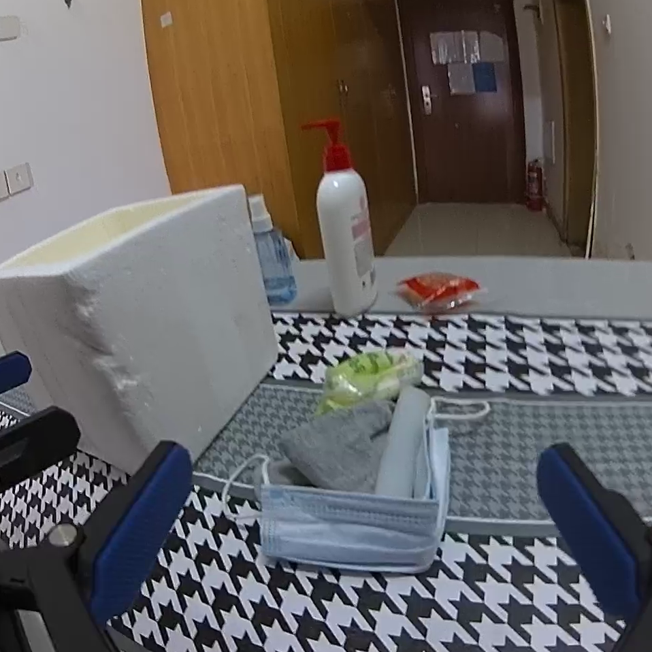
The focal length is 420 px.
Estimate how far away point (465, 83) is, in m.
3.201
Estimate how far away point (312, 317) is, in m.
0.448
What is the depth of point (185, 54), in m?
1.274
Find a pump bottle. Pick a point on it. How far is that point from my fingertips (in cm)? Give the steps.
Where the fingertips would meet: at (367, 440), depth ≈ 12.9 cm
Pump bottle: at (344, 233), depth ≈ 39.2 cm
Forward = object depth - fingertip depth = 39.2 - 12.9 = 26.3 cm
Right of the fingertips ≈ -2.0 cm
Down from the fingertips ≈ -12.4 cm
Distance = √(forward² + right² + down²) = √(26.3² + (-2.0)² + (-12.4)²) = 29.1 cm
